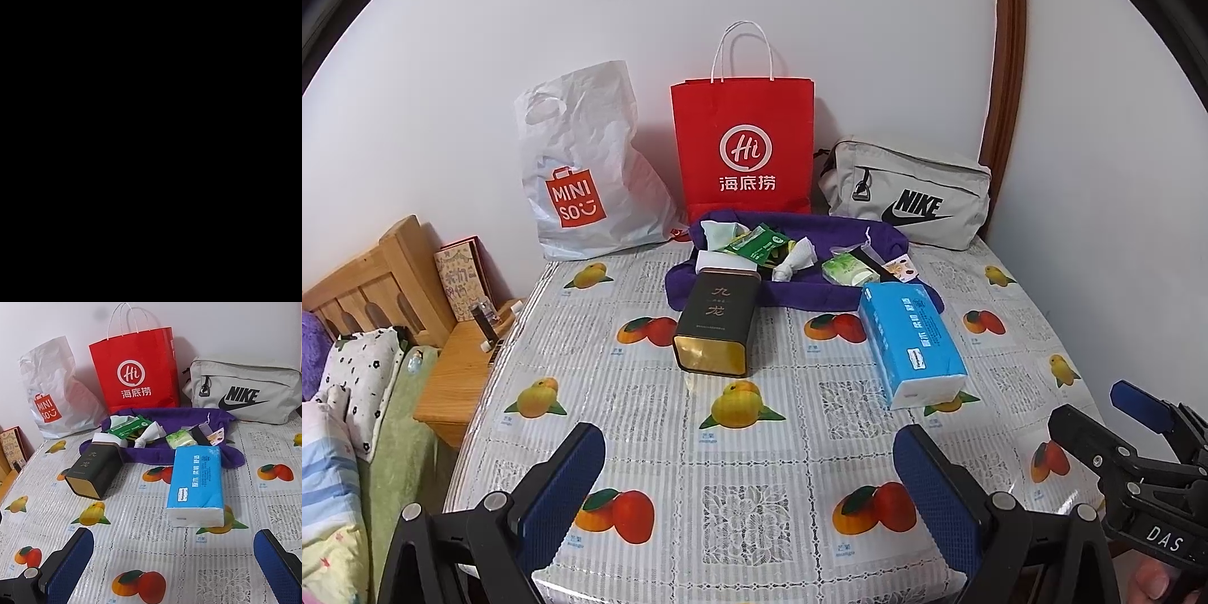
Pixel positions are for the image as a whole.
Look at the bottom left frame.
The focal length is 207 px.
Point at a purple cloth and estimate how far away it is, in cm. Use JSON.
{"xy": [151, 455], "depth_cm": 45.8}
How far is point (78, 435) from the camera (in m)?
0.629
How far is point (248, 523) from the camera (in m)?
0.331
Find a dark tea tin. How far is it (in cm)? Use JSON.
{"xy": [94, 471], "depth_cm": 38.8}
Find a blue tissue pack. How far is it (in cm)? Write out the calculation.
Position in the image: (196, 487)
Opposite edges: (170, 485), (222, 485)
Size in the image = 222 - 170 = 52 px
Real size ≈ 8.6 cm
Distance from the camera = focal length × real size / size in the image = 207 × 8.6 / 52 = 34.2 cm
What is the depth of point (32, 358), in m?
0.410
